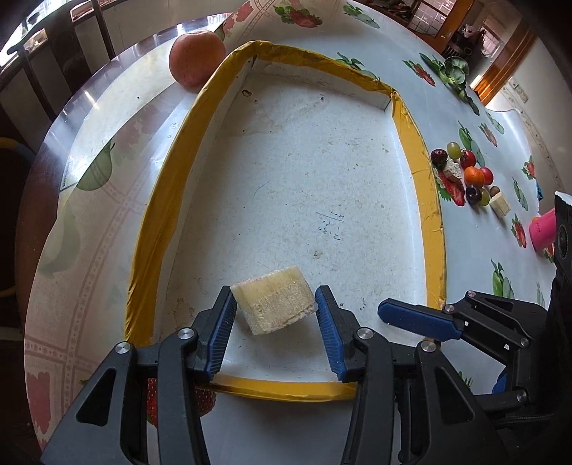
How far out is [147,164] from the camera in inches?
6.20

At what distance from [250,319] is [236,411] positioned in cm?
8.0

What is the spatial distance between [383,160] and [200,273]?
19.4 cm

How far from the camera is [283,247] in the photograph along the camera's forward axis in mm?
147

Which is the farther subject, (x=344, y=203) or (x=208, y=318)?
(x=344, y=203)

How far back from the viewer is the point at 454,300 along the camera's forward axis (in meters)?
0.154

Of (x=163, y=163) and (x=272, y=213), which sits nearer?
(x=163, y=163)

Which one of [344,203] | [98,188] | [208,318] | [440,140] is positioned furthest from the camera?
[440,140]

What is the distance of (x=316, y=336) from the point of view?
0.129 m

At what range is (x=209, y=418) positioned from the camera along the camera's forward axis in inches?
4.20

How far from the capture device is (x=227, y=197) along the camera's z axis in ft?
0.502

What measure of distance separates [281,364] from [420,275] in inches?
5.02

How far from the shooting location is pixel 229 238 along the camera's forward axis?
14.3 cm

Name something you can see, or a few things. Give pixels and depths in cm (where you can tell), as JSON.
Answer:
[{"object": "pink cup", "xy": [541, 228]}, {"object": "peach", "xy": [196, 57], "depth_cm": 16.3}]

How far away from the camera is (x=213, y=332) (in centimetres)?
7.9

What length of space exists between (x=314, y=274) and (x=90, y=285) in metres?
0.153

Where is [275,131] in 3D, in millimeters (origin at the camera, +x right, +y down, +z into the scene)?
(0, -92, 182)

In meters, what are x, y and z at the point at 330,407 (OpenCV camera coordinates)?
(0.038, 0.121, 0.116)
